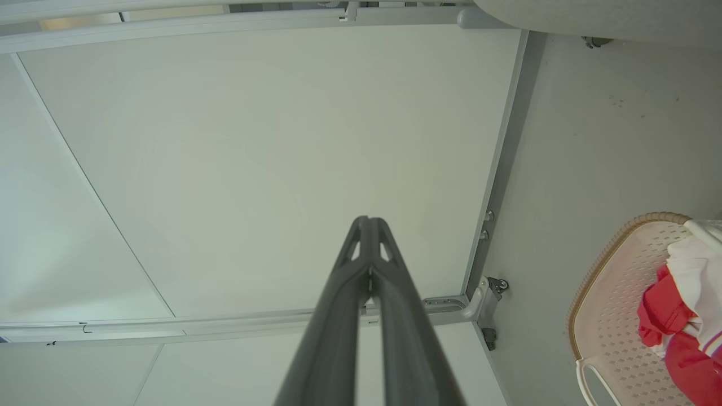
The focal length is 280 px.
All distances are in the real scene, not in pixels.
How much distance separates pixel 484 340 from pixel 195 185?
110.8 cm

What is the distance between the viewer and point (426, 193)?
866 mm

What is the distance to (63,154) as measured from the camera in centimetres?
72.2

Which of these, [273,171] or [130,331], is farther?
[130,331]

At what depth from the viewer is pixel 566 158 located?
2.060ft

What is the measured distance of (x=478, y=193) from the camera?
877 millimetres

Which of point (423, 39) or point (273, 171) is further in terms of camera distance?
point (273, 171)

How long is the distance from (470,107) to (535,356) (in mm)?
735

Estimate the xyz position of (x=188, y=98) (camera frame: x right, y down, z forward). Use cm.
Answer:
(-42.3, -26.0, 67.7)

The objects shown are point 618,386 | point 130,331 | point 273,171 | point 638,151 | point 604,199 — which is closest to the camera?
point 618,386

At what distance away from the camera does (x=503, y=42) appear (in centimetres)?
64.9

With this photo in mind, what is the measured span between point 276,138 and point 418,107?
1.270 ft

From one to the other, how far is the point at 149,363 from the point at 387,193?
102.9cm

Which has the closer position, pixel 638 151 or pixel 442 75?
pixel 638 151

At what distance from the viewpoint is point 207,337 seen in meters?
1.029

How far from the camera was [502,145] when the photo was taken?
797 millimetres

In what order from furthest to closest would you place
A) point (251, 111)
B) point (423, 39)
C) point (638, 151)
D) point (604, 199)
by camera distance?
point (251, 111)
point (423, 39)
point (604, 199)
point (638, 151)

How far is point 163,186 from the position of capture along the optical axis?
79.7 cm

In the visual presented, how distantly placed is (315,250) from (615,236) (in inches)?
31.06

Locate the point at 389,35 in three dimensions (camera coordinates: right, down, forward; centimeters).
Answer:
(7.0, -38.6, 63.3)

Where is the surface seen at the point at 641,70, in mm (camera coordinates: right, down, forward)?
(477, -226, 443)

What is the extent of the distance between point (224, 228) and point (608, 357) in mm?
966

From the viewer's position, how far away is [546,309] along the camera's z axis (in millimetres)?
731
